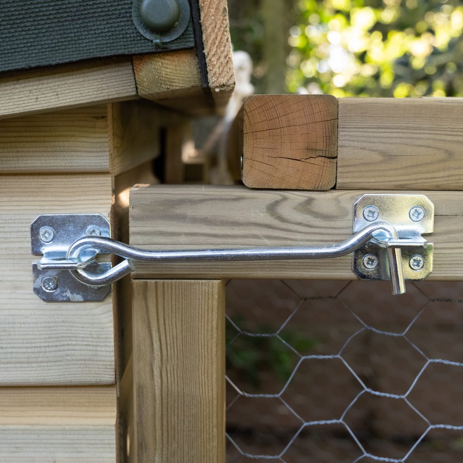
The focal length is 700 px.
Find the distance between the metal hook arm at (x=233, y=254) and the cabin hook latch at (x=369, y=247). No need to be exact. Don't use digits.
Answer:
three inches
camera to the hook mounting plate at (x=406, y=227) distance pls
No need to be exact. Don't use digits.
Answer:
thirteen inches
what is distance of the metal hook arm to the camera
No need to be exact. Don't use digits.
Answer:
twelve inches
Let me check the distance from the spot at (x=28, y=282) to the hook mounting plate at (x=406, y=227). No need to be exact. Don't use digits.
Answer:
seven inches
Which of the spot at (x=28, y=282) and the spot at (x=87, y=28) is at the greater distance from the camera?
Answer:
the spot at (x=28, y=282)
Check whether the distance from the camera to the cabin hook latch is below 8 inches. (Y/N)
Answer:
N
